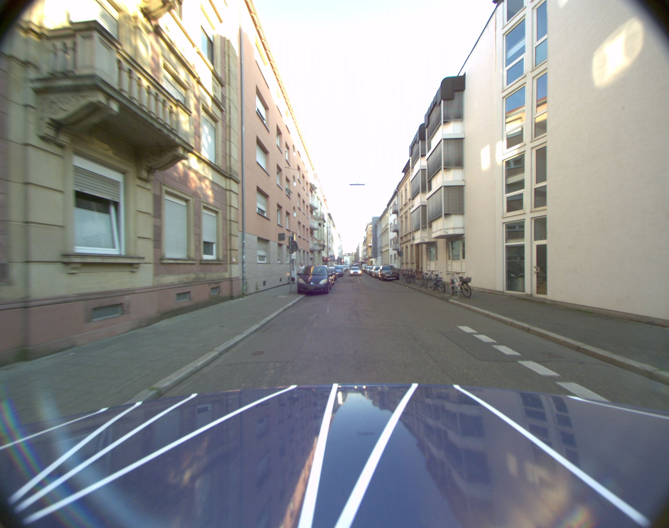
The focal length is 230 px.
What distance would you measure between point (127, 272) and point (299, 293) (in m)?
8.19

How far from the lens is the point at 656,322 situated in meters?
5.25

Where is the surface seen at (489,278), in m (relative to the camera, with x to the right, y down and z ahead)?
(7.59, 0.56, 11.60)

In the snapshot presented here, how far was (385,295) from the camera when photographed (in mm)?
12873

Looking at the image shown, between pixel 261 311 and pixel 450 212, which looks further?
pixel 450 212

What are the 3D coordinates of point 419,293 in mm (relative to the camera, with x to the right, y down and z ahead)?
(5075, 1644, 14206)

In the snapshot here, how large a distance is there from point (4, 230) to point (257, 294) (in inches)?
363

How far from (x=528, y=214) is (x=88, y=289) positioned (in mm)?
13911

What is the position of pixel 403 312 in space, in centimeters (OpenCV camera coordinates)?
(240, 163, 834)

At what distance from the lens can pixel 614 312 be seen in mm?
6074

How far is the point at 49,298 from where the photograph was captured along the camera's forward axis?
387cm

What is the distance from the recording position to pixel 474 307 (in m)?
8.81

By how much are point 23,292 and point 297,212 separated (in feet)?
63.6

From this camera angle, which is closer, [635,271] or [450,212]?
[635,271]

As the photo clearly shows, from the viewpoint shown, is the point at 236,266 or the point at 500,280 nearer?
the point at 236,266

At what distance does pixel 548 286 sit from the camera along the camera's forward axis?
8.11 meters

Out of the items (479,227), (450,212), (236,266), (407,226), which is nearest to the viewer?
(236,266)

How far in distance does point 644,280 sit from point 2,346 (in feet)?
40.0

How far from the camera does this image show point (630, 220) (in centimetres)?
574

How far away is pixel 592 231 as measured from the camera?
662 centimetres

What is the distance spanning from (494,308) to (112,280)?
1108 cm

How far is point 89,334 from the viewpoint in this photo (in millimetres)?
4380

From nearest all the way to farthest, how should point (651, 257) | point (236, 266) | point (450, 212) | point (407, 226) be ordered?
point (651, 257) < point (236, 266) < point (450, 212) < point (407, 226)
